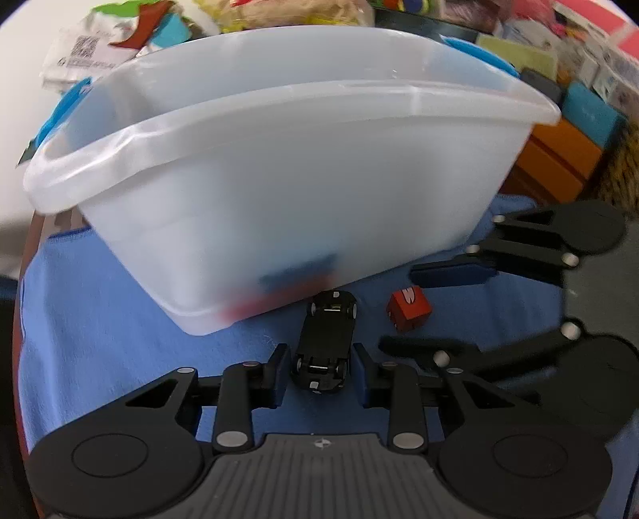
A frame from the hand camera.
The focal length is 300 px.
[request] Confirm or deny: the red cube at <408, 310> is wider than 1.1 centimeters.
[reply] yes
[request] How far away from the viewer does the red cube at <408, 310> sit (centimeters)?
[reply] about 16.9 centimeters
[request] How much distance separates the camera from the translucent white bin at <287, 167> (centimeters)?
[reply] about 9.4 centimeters
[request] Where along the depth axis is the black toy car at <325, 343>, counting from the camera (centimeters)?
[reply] about 15.5 centimeters
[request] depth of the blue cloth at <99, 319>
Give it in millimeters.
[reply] about 173 millimeters
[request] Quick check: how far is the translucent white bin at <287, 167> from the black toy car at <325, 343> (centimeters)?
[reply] about 9.4 centimeters
